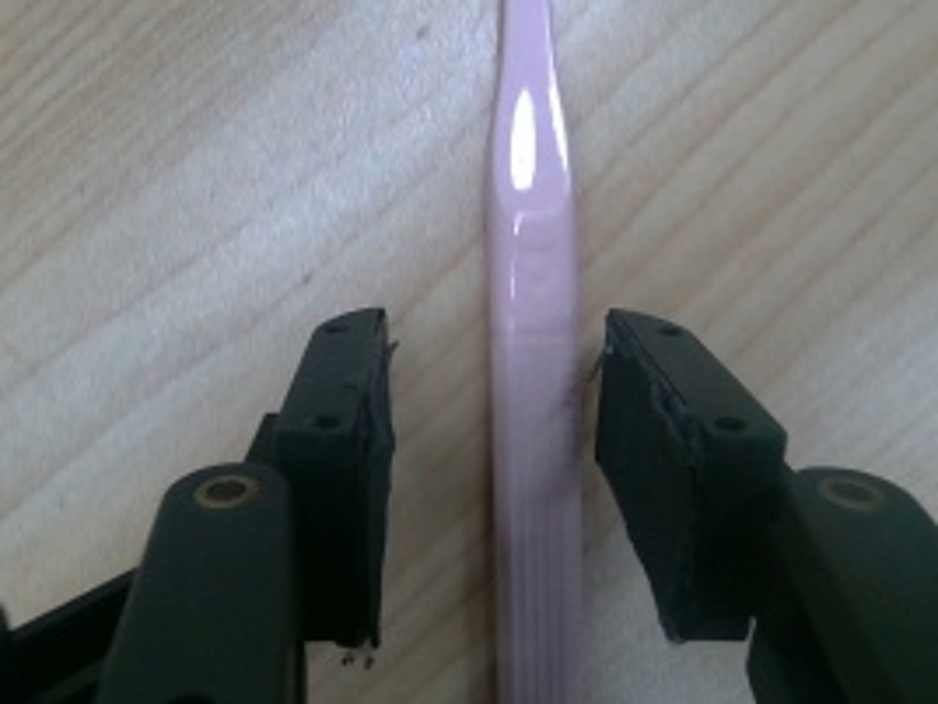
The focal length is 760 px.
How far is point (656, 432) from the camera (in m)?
0.08
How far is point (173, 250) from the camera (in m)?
0.11
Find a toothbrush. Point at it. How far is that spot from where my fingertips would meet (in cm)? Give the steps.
Where the fingertips would meet: at (516, 399), depth: about 11.2 cm
Toothbrush: at (533, 201), depth: about 11.2 cm
Forward = object depth - fingertip depth = 11.2 - 11.2 = 0.0 cm
Right of the fingertips: about 0.3 cm
Down from the fingertips: about -2.9 cm
Total distance = sqrt(forward^2 + right^2 + down^2) = sqrt(0.0^2 + 0.3^2 + (-2.9)^2) = 2.9 cm
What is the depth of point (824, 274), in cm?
11.7
